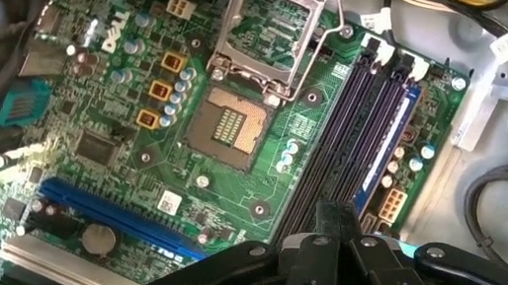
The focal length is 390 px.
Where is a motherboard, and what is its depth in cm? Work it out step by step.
Position in the image: (216, 104)
Endpoints: (46, 101), (405, 217)
Apparent size = √((405 − 46)² + (217 − 101)²) = 377 px
True size ≈ 22.6 cm
Distance = focal length × true size ÷ apparent size = 390 × 22.6 ÷ 377 = 23.4 cm
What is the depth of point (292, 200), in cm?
22.8
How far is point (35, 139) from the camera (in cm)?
23.3
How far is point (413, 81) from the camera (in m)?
0.214
